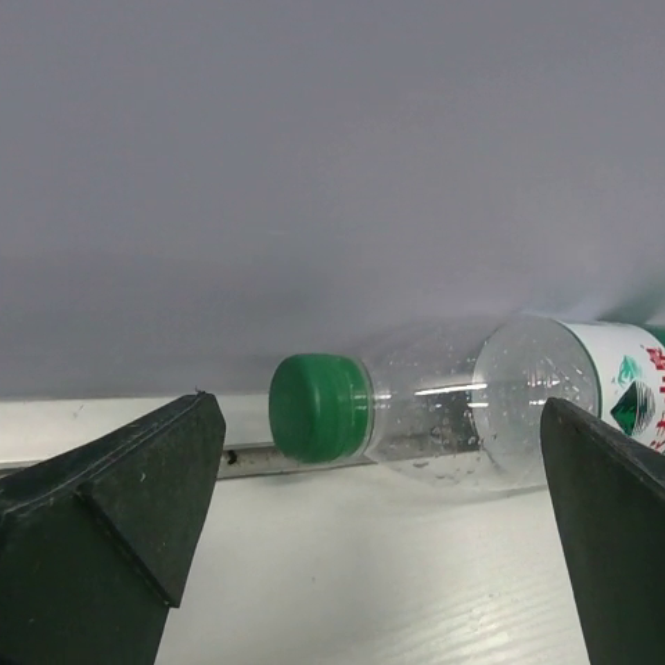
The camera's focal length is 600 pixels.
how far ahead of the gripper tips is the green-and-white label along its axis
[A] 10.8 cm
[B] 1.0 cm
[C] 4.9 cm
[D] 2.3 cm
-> [C]
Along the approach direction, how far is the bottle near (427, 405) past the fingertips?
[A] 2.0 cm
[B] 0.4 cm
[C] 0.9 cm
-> [A]
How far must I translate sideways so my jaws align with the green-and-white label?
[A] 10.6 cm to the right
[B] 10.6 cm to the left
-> [A]
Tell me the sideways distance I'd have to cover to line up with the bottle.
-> 1.4 cm to the right
